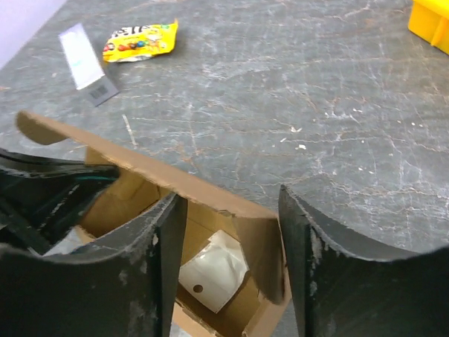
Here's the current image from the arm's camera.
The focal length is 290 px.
### Should someone who says the yellow sweet packet at pixel x=136, y=43 appears right of the gripper in the wrist camera view be corrected?
Yes

### Someone directly behind the camera, looking where it looks, wants to face the yellow sweet packet at pixel x=136, y=43. Should they turn left or right?
Left

### If a grasp were aimed at the exact centre of this view, on which side of the gripper would the box at pixel x=444, y=22 be, left or right?
Right

### If the box at pixel x=444, y=22 gets towed away from the middle of the image, which side goes last, right or left?
Left

